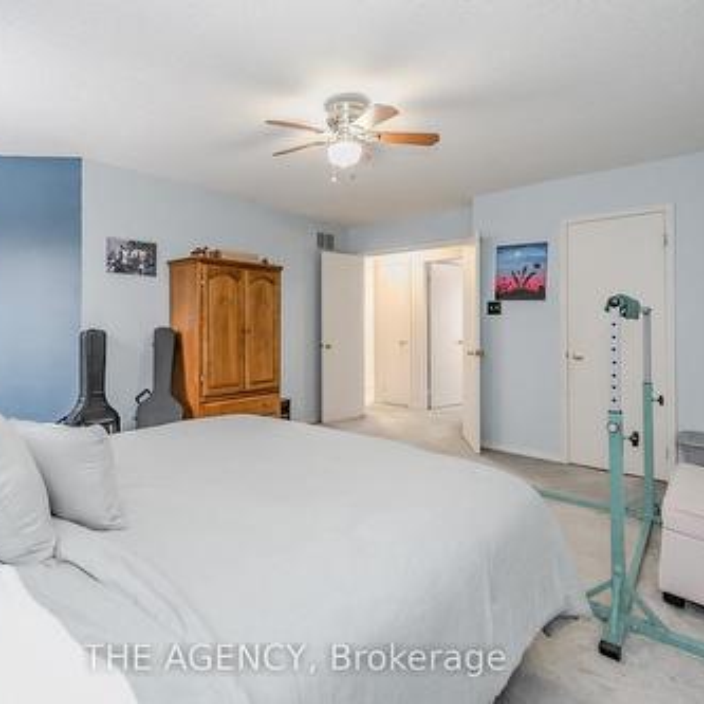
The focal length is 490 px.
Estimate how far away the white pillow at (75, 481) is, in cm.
127.7
